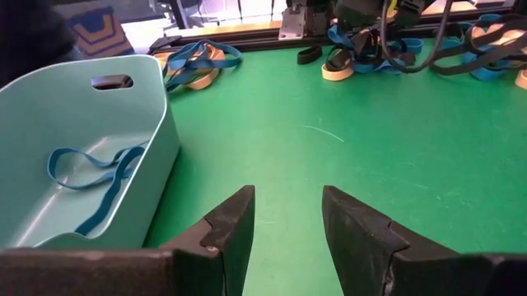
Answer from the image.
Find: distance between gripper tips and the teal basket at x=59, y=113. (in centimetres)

~38.2 centimetres.

